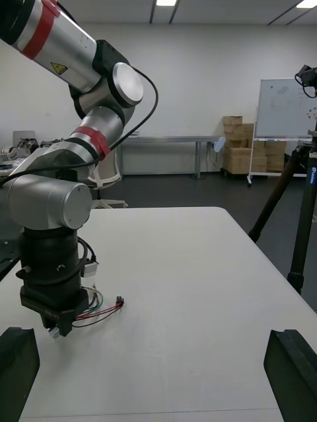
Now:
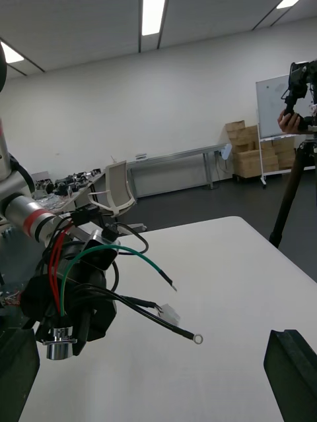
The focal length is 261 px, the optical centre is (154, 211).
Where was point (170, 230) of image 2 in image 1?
[153, 210]
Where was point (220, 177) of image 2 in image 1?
[208, 168]
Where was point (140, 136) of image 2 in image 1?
[136, 112]
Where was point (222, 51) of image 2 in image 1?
[234, 40]
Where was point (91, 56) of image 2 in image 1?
[99, 16]
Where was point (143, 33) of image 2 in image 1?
[158, 4]
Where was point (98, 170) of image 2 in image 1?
hidden
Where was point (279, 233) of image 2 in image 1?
[259, 231]
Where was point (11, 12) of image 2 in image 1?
out of view
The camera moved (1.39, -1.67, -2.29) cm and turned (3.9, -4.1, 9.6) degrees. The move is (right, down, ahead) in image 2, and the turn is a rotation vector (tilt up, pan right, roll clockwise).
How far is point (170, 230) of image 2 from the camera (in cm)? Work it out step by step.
Same point in image 1: (153, 210)
Lens distortion: small
Corrected for the turn = (153, 210) rotated by (-3.9, 4.1, -9.6) degrees = (173, 226)
Parallax in y = 226 - 230 = -4 px, too small to triangulate
Estimated depth ≈ 119.9 cm
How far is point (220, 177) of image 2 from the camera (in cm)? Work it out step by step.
Same point in image 1: (208, 168)
Lens distortion: small
Corrected for the turn = (208, 168) rotated by (-3.9, 4.1, -9.6) degrees = (221, 175)
Parallax in y = 175 - 177 = -2 px, too small to triangulate
Estimated depth ≈ 554.2 cm
